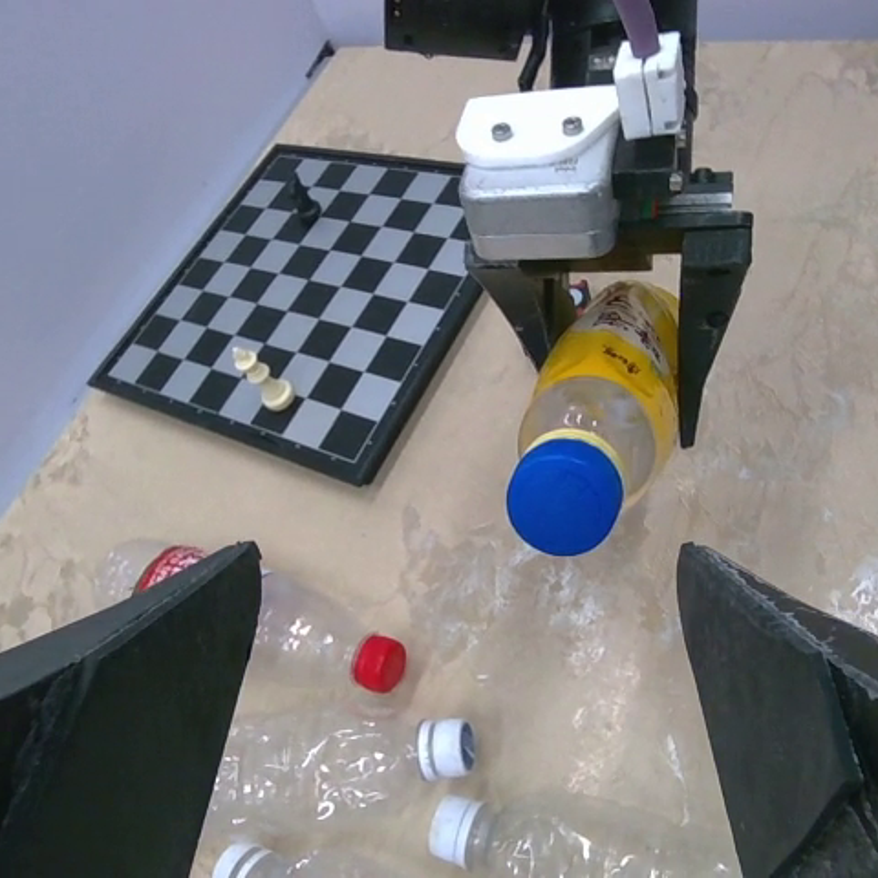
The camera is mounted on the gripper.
In a y-up frame laid over the photo, is the y component of the offset vector from the red cap seen at [381, 657] toward the blue cap seen at [564, 494] negative or positive?
=> positive
Seen from the camera, does reaching the red cap seen at [381, 657] from its right put the hand between the orange-yellow bottle seen at [597, 438] and the red cap seen at [381, 657]?
=> yes
Suppose a hand passes sideways just in front of the lens, blocking the red cap seen at [381, 657] earlier than the blue cap seen at [564, 494]. From which side, right or left, did it enter?
=> left
Suppose scene points in front of the lens get negative z values. Which object's z is the minimum of the two, the blue cap seen at [564, 494] or the red cap seen at [381, 657]?
=> the red cap
With one ping from a sonar on the camera, would it pick up the echo off the blue cap seen at [564, 494] before the one off the red cap seen at [381, 657]?
=> yes
